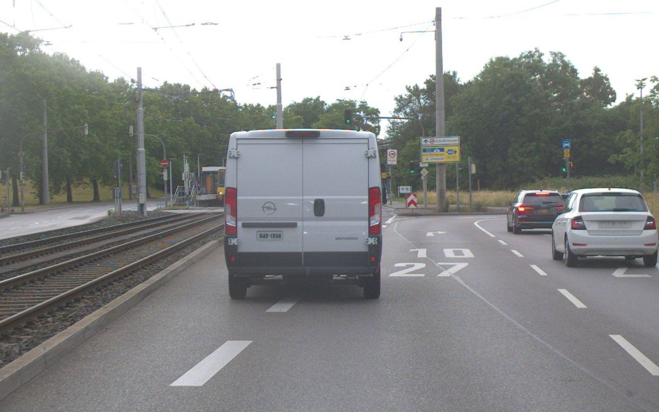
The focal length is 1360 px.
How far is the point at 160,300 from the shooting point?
54.3 feet

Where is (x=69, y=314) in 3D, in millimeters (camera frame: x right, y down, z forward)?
(-2824, 1172, 14759)

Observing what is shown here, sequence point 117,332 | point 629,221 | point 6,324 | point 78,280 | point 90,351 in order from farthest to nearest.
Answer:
point 629,221, point 78,280, point 6,324, point 117,332, point 90,351

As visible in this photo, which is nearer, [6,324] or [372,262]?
[6,324]

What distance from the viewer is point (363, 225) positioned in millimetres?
16622

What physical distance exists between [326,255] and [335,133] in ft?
4.88

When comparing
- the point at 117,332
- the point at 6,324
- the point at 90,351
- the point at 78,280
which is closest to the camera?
the point at 90,351

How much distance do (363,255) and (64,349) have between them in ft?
19.3

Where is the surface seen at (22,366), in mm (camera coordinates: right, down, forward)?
(-2228, 1156, 9851)

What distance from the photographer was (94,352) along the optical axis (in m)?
11.5

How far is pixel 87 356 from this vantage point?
11.4 m

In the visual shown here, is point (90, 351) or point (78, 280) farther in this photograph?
point (78, 280)

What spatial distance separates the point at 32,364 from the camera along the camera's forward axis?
10.2m

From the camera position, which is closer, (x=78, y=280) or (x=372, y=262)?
(x=372, y=262)

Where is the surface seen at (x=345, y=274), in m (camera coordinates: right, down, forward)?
(0.21, 0.85, 16.96)

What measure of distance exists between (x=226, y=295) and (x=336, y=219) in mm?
1786

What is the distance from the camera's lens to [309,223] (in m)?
16.7

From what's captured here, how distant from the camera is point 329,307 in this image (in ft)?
51.2

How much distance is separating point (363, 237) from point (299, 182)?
1.04 m

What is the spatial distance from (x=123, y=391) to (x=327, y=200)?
24.2 ft

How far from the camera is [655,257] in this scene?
24.9 meters

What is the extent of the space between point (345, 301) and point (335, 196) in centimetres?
129

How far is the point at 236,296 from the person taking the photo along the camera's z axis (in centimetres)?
1702
